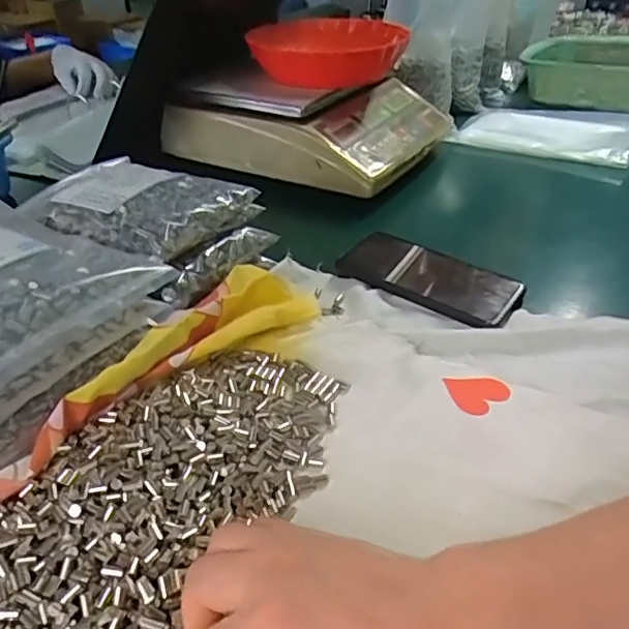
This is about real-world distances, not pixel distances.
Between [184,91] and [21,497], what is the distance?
56.7 cm

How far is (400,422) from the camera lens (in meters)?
0.400

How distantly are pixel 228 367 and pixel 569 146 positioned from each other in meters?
0.623

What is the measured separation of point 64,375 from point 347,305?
0.244 m

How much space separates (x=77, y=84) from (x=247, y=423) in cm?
88.1

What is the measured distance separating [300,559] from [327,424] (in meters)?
0.160

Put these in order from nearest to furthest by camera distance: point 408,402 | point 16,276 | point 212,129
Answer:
point 16,276
point 408,402
point 212,129

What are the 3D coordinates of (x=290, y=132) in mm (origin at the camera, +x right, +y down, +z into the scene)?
(-28, -211, 676)

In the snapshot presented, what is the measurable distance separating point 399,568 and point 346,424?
0.155 metres

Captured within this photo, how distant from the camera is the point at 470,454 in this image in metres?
0.376

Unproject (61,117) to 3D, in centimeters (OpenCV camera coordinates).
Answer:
(-38.1, -29.7, 87.4)

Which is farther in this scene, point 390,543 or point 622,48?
point 622,48

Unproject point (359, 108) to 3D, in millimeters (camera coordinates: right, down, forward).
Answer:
(58, -267, 750)

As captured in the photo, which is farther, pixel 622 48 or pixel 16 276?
pixel 622 48

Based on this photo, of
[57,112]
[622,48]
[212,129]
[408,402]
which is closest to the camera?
[408,402]

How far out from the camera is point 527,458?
37.4 cm

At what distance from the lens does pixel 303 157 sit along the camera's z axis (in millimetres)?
685

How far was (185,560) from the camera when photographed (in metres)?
0.311

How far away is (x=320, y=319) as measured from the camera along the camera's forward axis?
0.496 meters

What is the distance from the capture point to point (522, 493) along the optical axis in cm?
34.9

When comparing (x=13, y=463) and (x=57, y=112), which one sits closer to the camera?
(x=13, y=463)

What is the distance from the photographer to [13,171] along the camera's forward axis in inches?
30.91

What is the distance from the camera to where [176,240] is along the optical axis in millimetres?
451
